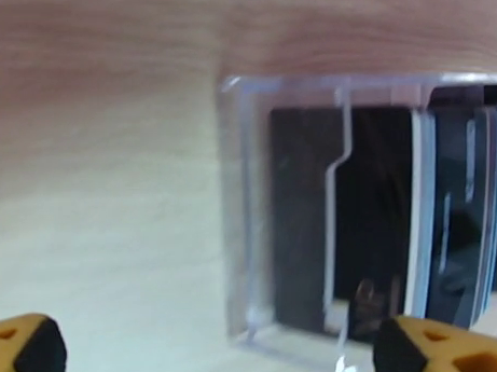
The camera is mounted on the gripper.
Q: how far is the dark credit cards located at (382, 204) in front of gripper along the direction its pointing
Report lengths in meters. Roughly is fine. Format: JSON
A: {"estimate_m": 0.05}
